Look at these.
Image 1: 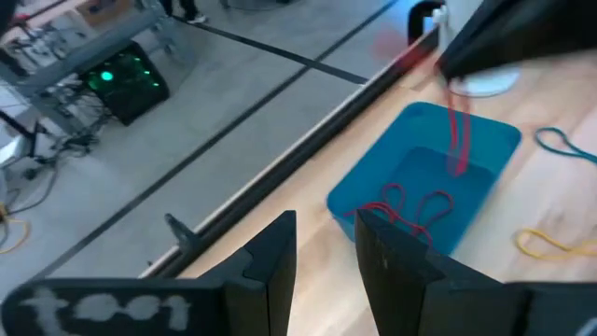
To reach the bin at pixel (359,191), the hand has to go right.
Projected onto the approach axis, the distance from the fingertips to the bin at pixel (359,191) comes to 0.23 m.
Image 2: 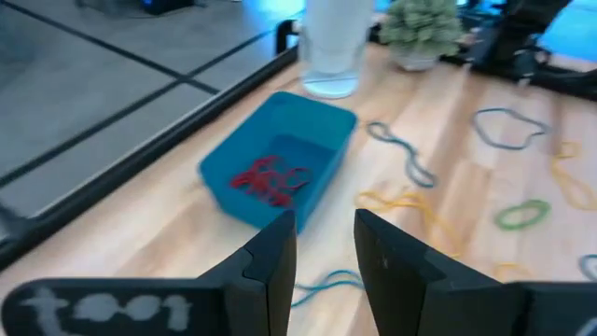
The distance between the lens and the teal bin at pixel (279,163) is 0.42 m.
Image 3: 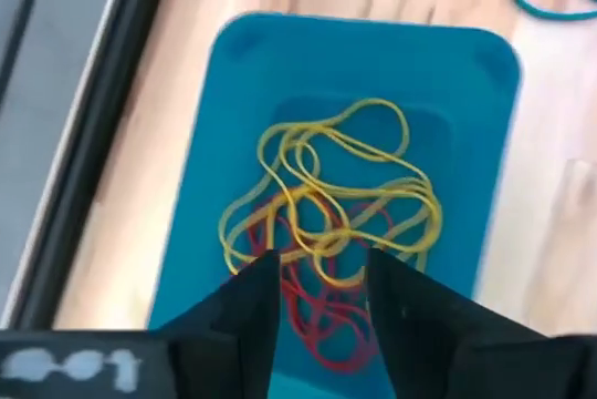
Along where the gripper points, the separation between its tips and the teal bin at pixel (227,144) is 0.09 m.
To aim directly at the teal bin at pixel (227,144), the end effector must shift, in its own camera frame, up.
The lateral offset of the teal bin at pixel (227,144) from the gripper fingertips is 0.04 m left.
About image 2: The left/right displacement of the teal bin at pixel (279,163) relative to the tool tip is 0.04 m left.
